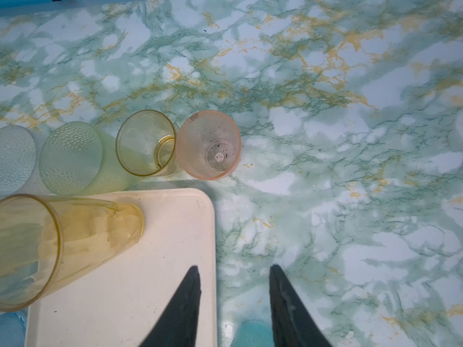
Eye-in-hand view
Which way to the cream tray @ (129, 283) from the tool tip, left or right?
Left.
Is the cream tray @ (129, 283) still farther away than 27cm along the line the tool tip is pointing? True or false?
False.
